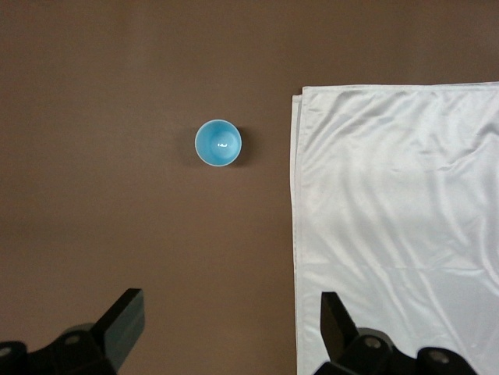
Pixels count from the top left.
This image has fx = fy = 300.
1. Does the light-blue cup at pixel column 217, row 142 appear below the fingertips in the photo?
no
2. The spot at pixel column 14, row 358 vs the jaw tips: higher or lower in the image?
lower
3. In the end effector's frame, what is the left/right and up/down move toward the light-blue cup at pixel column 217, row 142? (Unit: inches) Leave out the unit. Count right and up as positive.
[-2.2, 4.6]
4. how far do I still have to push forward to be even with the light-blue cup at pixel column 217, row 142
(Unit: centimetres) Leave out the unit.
42.3
